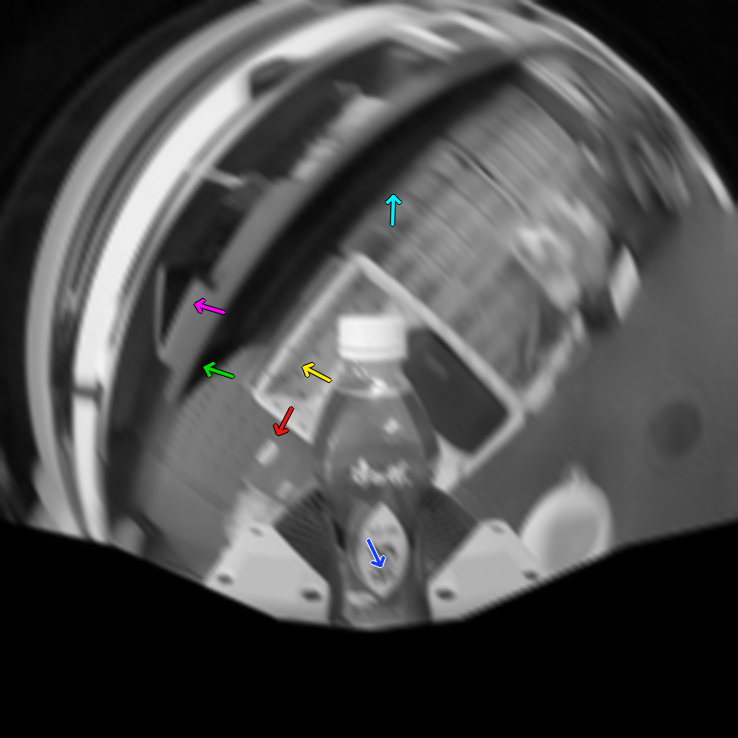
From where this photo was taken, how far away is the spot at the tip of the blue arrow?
Approx. 106 mm
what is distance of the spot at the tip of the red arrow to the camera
Approx. 457 mm
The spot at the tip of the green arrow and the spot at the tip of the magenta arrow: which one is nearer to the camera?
The spot at the tip of the magenta arrow
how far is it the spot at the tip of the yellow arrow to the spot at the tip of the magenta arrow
Approx. 197 mm
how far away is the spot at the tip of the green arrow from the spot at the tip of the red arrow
Approx. 164 mm
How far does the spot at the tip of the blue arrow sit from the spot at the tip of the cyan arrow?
Approx. 459 mm
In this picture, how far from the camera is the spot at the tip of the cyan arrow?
Approx. 394 mm
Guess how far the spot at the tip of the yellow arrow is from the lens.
Approx. 449 mm
